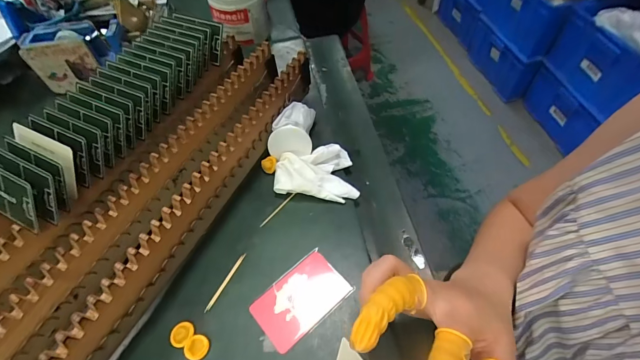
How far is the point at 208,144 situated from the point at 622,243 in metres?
0.380

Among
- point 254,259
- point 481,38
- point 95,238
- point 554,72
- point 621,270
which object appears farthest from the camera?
point 481,38

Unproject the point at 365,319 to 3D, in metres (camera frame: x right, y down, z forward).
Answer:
(0.025, 0.077, 0.184)

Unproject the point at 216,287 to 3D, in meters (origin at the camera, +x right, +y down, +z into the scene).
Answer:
(-0.102, 0.106, 0.327)

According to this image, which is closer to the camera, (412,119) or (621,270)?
(621,270)

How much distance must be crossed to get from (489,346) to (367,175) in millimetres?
234

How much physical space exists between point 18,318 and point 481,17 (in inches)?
71.35

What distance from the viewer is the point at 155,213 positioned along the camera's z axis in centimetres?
34.3

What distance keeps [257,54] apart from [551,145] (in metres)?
1.311

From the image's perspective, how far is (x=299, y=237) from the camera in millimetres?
357

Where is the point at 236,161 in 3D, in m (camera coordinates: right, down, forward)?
(-0.091, -0.021, 0.358)

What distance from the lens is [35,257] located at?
30.2 cm

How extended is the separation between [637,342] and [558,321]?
0.185 ft

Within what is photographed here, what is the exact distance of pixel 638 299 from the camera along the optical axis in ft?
0.707

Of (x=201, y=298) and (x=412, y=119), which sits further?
(x=412, y=119)

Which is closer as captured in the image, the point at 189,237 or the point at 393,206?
the point at 189,237

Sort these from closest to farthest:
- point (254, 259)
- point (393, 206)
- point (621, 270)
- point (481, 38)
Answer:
1. point (621, 270)
2. point (254, 259)
3. point (393, 206)
4. point (481, 38)

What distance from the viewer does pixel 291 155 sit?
14.99 inches

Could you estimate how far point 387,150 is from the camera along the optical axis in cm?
136.7

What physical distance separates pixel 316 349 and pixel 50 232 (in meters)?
0.267

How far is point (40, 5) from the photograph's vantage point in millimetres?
504

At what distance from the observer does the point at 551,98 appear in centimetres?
135.9

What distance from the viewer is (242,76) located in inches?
16.00
